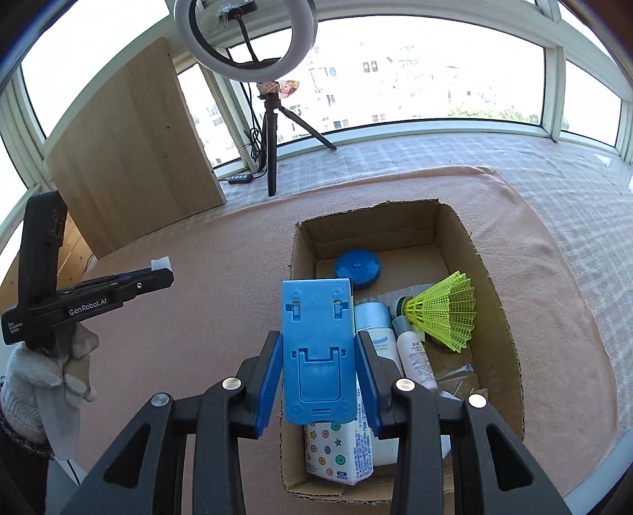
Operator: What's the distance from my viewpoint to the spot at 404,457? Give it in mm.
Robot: 46 millimeters
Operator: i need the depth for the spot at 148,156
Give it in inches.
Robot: 14.8 inches
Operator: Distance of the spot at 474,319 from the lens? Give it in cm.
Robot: 18.4 centimeters
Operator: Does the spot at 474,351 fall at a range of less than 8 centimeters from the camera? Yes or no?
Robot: No
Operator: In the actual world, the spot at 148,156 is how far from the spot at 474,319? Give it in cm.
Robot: 60.4 centimeters
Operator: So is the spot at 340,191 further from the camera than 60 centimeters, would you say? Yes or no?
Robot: No
